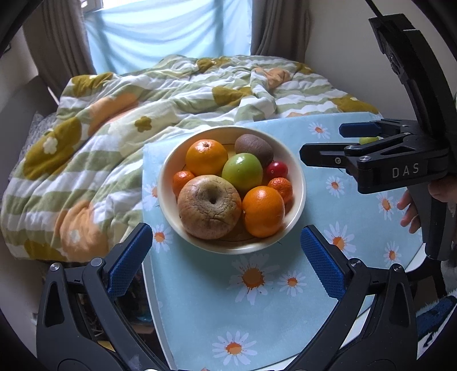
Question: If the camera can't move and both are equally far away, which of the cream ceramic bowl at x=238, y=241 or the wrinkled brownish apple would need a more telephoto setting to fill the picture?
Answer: the wrinkled brownish apple

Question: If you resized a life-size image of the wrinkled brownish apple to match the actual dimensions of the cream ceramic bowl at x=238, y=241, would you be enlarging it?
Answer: yes

